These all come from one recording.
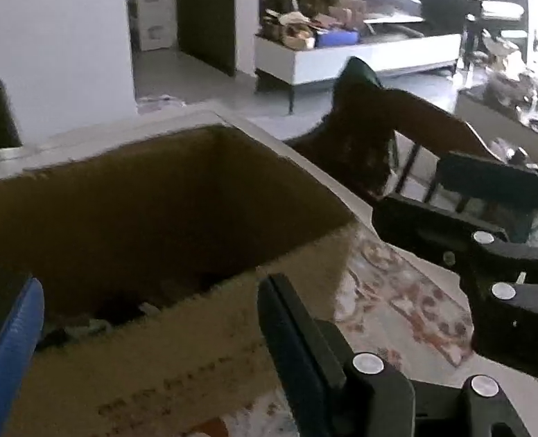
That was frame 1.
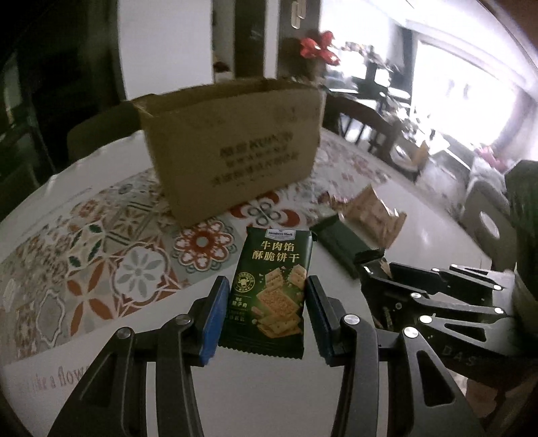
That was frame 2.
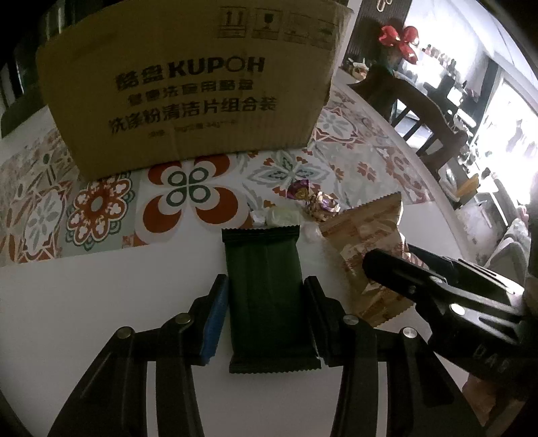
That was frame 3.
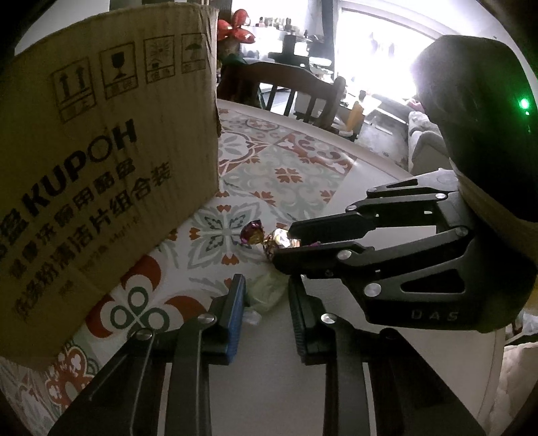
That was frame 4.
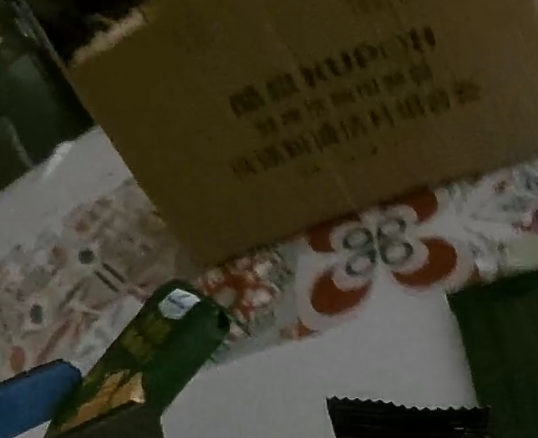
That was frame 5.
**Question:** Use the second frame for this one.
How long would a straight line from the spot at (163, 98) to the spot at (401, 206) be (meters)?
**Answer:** Looks like 0.43 meters.

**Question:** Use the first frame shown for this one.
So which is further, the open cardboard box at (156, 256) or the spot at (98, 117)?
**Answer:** Farther: the spot at (98, 117)

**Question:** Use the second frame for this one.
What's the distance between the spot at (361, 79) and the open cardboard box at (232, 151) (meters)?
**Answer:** About 3.88 meters.

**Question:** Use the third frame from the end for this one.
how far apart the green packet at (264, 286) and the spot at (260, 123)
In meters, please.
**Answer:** About 0.13 meters.

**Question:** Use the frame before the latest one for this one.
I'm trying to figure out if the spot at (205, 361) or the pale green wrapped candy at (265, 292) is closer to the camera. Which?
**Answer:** Should be the spot at (205, 361).

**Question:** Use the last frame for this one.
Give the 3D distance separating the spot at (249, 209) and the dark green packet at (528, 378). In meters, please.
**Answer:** I'd say 0.18 meters.

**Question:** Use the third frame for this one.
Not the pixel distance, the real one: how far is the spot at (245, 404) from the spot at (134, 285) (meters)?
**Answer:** About 0.10 meters apart.

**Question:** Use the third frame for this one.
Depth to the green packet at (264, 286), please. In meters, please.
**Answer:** Roughly 0.12 meters from the viewpoint.

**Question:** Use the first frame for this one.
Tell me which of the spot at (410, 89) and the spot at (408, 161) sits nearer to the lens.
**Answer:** The closer one is the spot at (408, 161).

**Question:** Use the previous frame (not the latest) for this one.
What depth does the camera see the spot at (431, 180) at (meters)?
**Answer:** It's about 0.11 meters away.

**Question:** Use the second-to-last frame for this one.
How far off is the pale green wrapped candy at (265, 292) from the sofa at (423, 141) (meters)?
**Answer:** Just about 1.63 meters.

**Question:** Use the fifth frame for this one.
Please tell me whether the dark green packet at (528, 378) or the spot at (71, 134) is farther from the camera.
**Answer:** the spot at (71, 134)

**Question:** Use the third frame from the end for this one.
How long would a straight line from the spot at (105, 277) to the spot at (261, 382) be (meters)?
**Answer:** It comes to 0.13 meters.

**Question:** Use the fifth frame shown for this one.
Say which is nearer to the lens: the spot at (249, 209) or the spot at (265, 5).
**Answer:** The spot at (265, 5), by the look of it.

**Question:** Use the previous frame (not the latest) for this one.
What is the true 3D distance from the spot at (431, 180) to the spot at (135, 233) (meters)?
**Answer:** It comes to 0.20 meters.

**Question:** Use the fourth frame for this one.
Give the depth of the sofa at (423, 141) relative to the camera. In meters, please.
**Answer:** Close to 1.08 meters.

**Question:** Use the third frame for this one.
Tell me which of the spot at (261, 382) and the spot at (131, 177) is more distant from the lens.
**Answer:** The spot at (131, 177).

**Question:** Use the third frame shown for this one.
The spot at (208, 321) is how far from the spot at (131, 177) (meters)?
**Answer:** My estimate is 0.16 meters.

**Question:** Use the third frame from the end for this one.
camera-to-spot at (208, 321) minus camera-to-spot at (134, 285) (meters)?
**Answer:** Roughly -0.04 meters.

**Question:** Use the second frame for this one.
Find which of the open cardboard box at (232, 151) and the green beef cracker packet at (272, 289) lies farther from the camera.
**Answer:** That's the open cardboard box.

